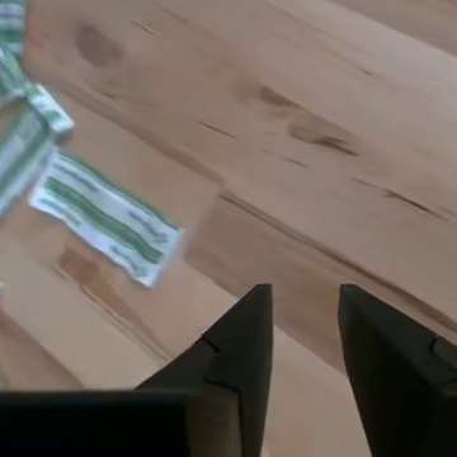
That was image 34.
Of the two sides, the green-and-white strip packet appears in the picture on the left.
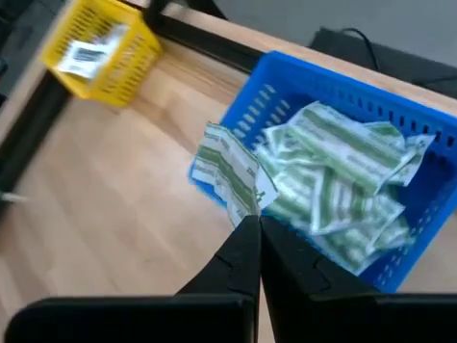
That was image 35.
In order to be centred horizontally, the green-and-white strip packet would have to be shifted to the left.
